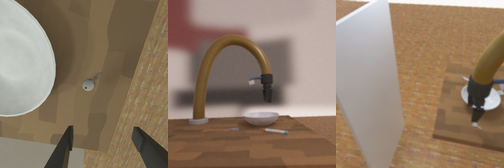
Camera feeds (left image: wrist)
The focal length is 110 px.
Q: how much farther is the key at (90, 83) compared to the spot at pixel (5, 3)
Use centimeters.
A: Around 5.9 centimetres
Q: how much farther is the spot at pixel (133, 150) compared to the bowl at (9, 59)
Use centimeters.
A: Around 110.6 centimetres
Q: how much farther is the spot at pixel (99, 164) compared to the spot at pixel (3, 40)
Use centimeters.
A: Around 118.4 centimetres
